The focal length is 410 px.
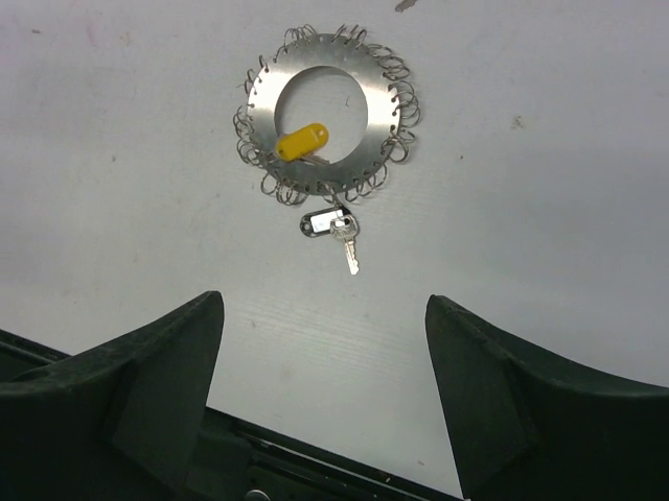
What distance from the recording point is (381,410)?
36.2 centimetres

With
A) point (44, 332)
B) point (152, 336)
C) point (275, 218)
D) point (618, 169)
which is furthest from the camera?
point (44, 332)

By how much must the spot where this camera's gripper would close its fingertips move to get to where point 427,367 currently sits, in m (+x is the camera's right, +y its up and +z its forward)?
(0.084, -0.083, 0.202)

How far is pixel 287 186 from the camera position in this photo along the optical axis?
0.381m

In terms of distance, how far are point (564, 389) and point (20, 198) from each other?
571mm

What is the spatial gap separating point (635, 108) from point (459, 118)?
0.422 ft

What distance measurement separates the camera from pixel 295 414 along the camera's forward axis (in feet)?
1.258

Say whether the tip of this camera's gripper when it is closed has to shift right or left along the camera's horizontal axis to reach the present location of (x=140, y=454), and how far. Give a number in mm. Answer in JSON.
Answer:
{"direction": "left", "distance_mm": 36}

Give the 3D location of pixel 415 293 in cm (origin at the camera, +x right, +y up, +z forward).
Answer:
(7.1, -3.8, 35.4)

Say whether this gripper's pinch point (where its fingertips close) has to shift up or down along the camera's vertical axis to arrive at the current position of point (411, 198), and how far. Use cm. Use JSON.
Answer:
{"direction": "up", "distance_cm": 6.2}

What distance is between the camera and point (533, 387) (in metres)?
0.071

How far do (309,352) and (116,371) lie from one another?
31.2 cm

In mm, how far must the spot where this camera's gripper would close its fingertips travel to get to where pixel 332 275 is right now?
223

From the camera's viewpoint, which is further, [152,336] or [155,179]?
[155,179]

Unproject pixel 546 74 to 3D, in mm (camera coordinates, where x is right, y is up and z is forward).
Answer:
(171, 140, 326)

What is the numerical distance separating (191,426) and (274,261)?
276 mm

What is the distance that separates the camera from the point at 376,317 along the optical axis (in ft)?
1.190

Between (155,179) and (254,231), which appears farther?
(155,179)

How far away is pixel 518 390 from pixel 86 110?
19.96 inches

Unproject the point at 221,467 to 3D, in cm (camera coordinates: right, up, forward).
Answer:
(-11.0, -21.7, 40.5)

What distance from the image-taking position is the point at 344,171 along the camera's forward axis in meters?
0.367

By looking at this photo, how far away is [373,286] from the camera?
1.192 feet

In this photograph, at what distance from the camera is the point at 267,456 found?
39.2 cm

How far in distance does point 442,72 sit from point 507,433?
0.329 m

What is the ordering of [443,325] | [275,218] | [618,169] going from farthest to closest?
[275,218] → [618,169] → [443,325]

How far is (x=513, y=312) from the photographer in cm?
33.3

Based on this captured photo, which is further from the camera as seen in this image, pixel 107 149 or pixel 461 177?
pixel 107 149
